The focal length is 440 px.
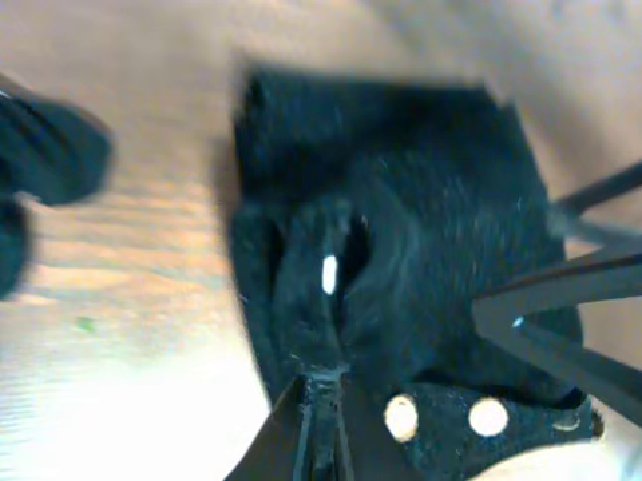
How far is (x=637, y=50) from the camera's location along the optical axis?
1.616 ft

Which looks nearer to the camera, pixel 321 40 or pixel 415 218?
pixel 415 218

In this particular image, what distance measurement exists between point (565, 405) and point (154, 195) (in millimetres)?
291

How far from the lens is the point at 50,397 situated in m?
0.247

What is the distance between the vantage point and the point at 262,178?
278 mm

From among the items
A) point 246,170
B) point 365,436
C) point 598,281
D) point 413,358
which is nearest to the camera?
point 365,436

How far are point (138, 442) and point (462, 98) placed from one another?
0.339 metres

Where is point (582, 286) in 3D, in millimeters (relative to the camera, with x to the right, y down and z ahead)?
(68, 12, 113)

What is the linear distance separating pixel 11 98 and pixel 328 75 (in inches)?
8.40

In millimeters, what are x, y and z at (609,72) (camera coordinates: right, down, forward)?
(312, -182, 470)

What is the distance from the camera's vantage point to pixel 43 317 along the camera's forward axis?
0.251 m

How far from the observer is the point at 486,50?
40.9 centimetres

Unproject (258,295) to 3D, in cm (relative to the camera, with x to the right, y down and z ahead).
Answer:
(-3.5, 3.1, 24.5)

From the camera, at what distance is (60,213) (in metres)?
0.262

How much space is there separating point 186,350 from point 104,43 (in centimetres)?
21.0

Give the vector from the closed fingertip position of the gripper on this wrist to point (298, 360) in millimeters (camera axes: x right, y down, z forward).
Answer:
(-10, 31, 141)

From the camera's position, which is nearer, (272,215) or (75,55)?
(272,215)

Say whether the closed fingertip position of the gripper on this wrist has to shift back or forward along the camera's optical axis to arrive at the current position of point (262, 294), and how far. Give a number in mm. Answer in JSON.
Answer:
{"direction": "forward", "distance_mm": 148}

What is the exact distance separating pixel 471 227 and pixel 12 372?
300 millimetres

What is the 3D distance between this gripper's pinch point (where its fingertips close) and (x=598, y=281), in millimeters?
77

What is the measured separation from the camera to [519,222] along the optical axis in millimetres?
329

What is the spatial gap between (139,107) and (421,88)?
0.220 meters

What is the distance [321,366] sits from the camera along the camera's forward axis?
0.766 feet

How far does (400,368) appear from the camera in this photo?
0.849 feet

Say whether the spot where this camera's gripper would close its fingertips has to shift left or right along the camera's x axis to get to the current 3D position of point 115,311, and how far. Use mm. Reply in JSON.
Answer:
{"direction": "left", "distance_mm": 125}

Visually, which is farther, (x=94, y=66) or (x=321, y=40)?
(x=321, y=40)

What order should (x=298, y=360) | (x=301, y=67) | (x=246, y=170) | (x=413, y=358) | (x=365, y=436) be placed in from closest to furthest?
(x=365, y=436) < (x=298, y=360) < (x=413, y=358) < (x=246, y=170) < (x=301, y=67)
